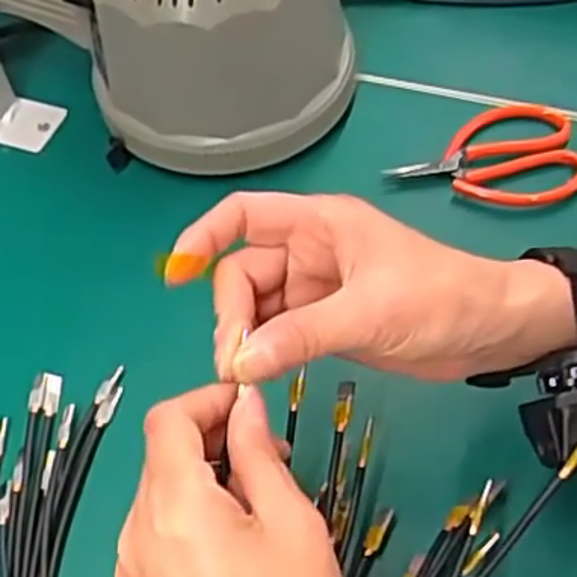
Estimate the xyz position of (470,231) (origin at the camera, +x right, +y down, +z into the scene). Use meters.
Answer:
(0.109, -0.034, 0.526)

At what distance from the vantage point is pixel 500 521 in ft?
1.35

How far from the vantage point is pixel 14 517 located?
0.43 metres

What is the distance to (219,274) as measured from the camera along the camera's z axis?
1.113 ft

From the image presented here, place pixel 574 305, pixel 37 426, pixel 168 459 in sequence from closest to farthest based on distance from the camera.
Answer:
pixel 168 459 → pixel 574 305 → pixel 37 426

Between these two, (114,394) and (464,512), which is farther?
(114,394)

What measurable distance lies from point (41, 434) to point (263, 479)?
197 millimetres

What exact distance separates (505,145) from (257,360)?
279 millimetres

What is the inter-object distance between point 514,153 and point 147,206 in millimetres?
223

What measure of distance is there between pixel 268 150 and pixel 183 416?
265 mm

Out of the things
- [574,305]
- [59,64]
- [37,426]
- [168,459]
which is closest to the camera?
[168,459]

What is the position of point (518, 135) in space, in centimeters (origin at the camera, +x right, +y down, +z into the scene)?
(13.9, -9.3, 53.6)

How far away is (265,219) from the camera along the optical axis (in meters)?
0.34

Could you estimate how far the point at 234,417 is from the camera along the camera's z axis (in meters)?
0.31

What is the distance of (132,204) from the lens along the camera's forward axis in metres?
0.54

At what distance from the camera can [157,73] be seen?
1.609ft

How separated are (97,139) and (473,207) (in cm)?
23.7

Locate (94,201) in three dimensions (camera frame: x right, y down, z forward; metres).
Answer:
(-0.119, -0.053, 0.544)

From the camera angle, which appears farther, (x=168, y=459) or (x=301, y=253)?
(x=301, y=253)

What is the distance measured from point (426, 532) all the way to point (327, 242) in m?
0.20

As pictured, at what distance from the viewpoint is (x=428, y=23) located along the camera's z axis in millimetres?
621

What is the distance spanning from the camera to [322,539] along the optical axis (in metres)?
0.29

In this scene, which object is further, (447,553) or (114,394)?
(114,394)
